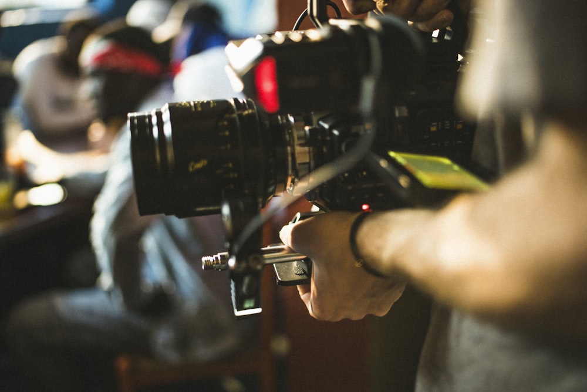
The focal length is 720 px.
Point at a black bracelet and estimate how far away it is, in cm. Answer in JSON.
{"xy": [356, 249], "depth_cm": 64.2}
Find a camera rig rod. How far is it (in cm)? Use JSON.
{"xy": [264, 252], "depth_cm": 69.6}
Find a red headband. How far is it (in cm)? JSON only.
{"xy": [120, 59], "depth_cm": 168.4}
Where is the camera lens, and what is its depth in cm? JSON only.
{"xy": [205, 156], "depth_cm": 67.7}
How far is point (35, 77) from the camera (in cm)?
252.0
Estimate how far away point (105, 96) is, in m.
1.717
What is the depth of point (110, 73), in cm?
168.1
